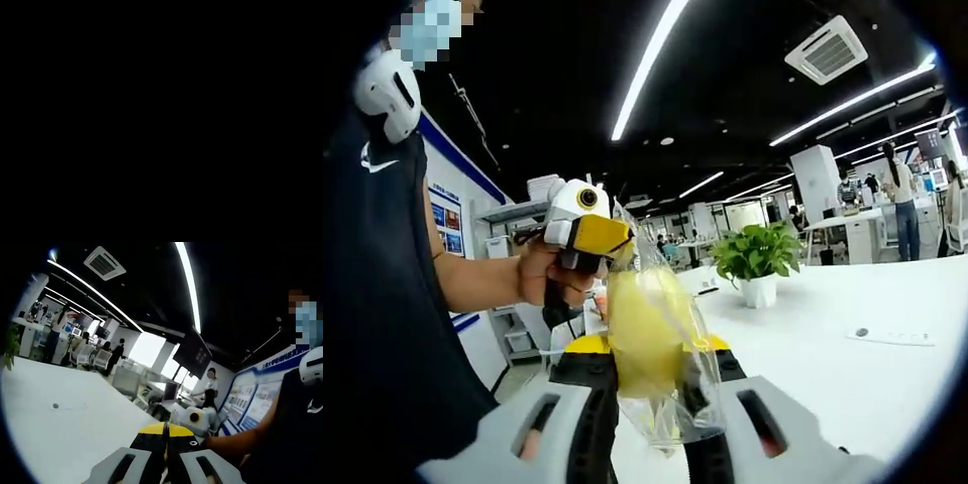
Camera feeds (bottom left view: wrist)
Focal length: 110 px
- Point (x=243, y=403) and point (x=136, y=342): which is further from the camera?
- point (x=136, y=342)
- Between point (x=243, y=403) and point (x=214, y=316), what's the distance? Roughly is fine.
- 2.2 m
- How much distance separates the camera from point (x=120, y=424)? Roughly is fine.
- 0.5 m
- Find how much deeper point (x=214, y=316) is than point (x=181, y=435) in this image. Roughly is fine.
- 2.1 m
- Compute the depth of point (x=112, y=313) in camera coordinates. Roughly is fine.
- 4.3 m
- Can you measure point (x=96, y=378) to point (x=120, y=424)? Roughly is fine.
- 0.7 m
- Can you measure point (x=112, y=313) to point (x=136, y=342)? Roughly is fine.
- 2.1 m
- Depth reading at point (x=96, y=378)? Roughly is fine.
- 0.9 m
